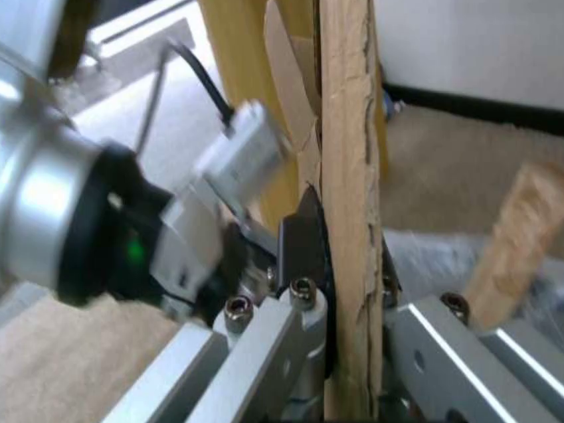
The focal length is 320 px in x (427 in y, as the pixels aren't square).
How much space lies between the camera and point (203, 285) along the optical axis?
16.4 centimetres

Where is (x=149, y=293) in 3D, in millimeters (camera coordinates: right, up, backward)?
(-66, -31, -163)

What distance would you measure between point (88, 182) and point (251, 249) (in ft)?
0.280

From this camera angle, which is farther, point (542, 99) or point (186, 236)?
point (542, 99)

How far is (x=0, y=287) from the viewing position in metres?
0.159

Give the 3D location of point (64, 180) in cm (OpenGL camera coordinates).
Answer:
(-9.6, 1.0, -14.5)

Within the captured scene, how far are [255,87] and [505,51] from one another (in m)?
0.676

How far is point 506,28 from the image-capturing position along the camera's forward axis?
79.6cm

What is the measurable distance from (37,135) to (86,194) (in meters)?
0.030

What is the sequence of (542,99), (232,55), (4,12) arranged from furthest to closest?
(542,99), (232,55), (4,12)

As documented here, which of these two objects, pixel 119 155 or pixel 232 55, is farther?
pixel 232 55

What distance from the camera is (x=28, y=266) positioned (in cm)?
15.1

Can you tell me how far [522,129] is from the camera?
2.805ft

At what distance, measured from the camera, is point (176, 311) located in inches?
6.58

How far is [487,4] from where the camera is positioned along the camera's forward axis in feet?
2.658

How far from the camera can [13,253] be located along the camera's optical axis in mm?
149

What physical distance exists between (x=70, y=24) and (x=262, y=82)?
521mm

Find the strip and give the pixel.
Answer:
(349, 169)
